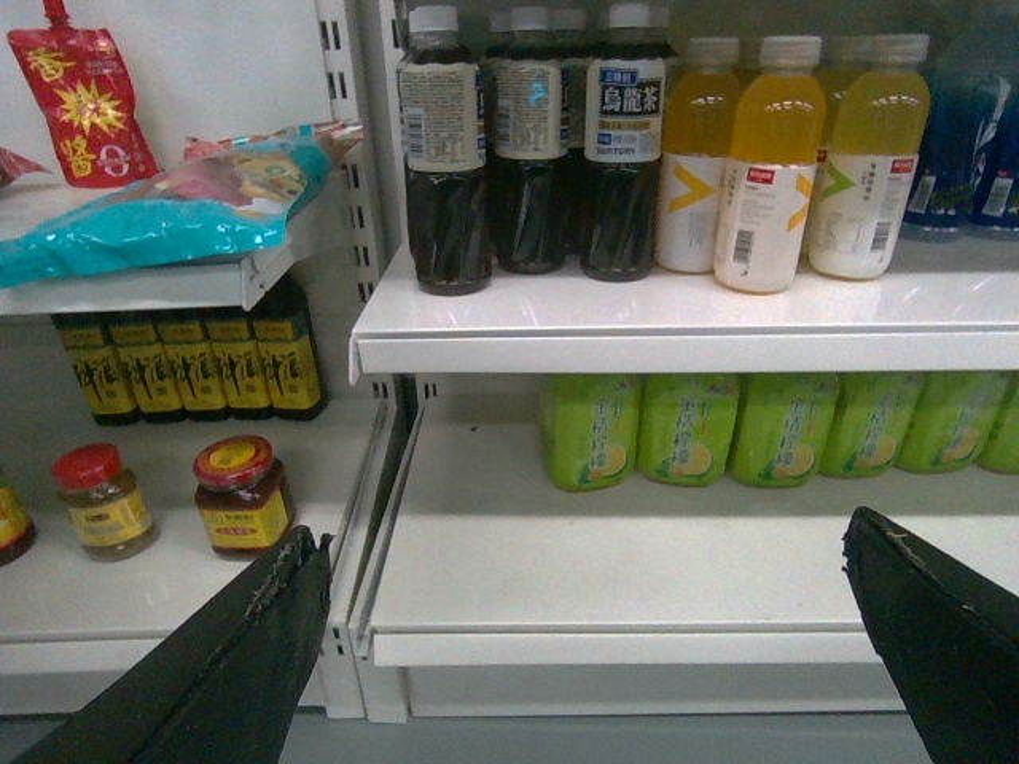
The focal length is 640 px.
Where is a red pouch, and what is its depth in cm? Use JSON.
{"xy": [81, 94], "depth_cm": 66.4}
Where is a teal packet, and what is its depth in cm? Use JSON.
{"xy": [158, 207], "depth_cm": 43.5}
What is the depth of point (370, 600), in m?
0.619
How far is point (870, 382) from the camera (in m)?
0.667
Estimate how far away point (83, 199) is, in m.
0.653
